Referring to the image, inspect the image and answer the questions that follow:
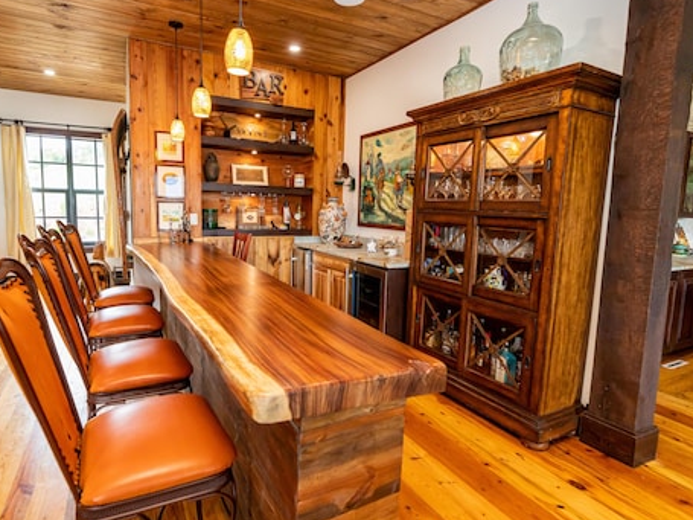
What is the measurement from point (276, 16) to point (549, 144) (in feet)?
7.95

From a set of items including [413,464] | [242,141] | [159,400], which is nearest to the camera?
[159,400]

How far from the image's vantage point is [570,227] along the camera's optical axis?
7.14 ft

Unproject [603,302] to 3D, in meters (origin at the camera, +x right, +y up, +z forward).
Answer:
(1.39, -0.23, 2.25)

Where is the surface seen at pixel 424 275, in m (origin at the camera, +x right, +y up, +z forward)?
(0.56, -0.11, 2.96)

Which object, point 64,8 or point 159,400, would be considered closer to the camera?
point 159,400

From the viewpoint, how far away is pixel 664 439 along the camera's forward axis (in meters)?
2.41

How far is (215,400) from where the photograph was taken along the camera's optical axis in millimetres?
1734

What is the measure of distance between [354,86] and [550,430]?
3.95m

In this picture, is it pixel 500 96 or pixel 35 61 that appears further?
pixel 35 61

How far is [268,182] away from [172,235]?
1430 millimetres

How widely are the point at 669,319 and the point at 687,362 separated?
1.50 feet

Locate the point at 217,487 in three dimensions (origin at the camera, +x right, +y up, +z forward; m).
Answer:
(-0.35, -0.60, 1.03)

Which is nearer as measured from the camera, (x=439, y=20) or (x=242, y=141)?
(x=439, y=20)

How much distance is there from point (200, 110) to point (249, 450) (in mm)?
2397

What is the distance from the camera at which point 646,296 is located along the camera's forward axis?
206cm

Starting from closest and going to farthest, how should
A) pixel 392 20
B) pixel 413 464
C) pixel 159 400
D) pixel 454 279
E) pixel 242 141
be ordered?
pixel 159 400, pixel 413 464, pixel 454 279, pixel 392 20, pixel 242 141

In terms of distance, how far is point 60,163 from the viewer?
5974mm

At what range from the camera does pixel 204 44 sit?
146 inches

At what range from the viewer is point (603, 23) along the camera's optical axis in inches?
91.8

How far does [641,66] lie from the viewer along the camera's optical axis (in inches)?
80.8

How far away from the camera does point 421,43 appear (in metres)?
3.67

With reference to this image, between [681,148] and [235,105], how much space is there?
3.68 meters
